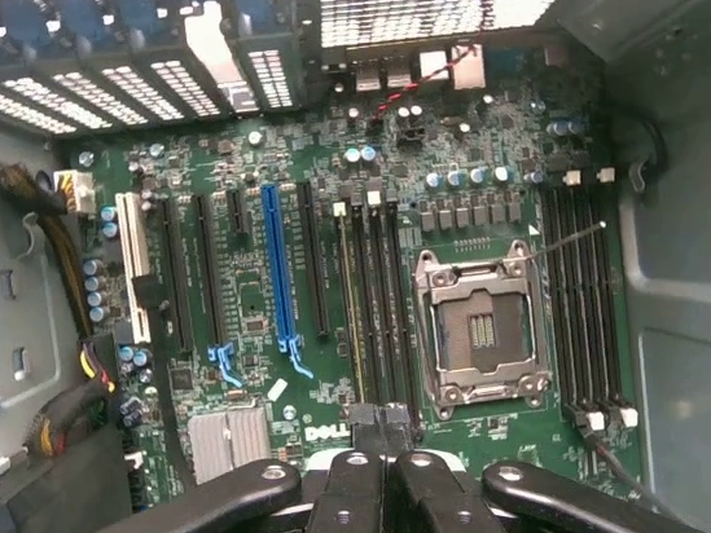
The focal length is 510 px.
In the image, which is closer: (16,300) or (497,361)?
(16,300)

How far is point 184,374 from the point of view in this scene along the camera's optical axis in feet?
1.00

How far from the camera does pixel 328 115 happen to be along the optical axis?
12.00 inches

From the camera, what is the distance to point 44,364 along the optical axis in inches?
10.39

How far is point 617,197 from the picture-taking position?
0.32 meters

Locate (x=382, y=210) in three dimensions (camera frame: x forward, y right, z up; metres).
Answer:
(0.305, 0.016, 0.034)

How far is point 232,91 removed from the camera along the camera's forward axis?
0.842 feet

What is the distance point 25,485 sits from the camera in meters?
0.20

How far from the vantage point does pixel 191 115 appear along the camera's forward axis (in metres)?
0.29

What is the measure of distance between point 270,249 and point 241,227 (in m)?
0.02

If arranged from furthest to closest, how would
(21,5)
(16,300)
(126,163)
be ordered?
(126,163) → (16,300) → (21,5)

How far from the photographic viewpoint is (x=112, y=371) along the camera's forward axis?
29.2 centimetres

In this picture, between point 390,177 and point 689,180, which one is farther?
point 390,177

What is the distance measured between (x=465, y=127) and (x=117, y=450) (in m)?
0.27

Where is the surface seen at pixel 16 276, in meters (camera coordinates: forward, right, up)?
(0.249, -0.169, -0.005)

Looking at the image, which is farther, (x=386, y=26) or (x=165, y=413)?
(x=165, y=413)

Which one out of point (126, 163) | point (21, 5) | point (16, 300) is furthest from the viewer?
point (126, 163)

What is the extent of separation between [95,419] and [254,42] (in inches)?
8.40

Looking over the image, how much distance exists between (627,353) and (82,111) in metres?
0.34

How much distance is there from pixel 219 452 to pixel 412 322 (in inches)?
5.43

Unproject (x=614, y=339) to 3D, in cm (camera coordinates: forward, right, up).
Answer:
(31.2, 15.8, -4.5)

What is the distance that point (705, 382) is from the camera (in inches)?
10.26

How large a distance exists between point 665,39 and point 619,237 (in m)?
0.12
